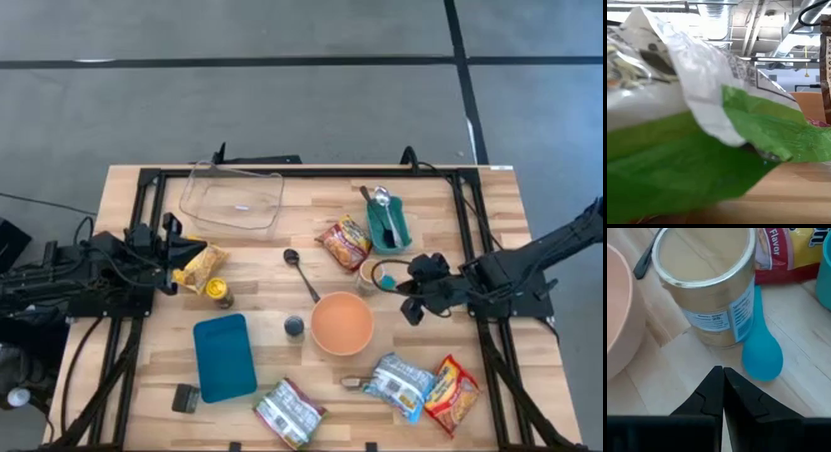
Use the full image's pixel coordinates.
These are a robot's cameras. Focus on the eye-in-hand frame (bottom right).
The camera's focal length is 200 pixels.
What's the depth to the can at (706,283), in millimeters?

103mm.

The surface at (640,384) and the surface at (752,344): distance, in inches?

4.8in.

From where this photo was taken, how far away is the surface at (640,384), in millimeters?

204mm.

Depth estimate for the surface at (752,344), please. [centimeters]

20.0cm.

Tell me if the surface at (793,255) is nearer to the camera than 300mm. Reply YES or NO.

YES.

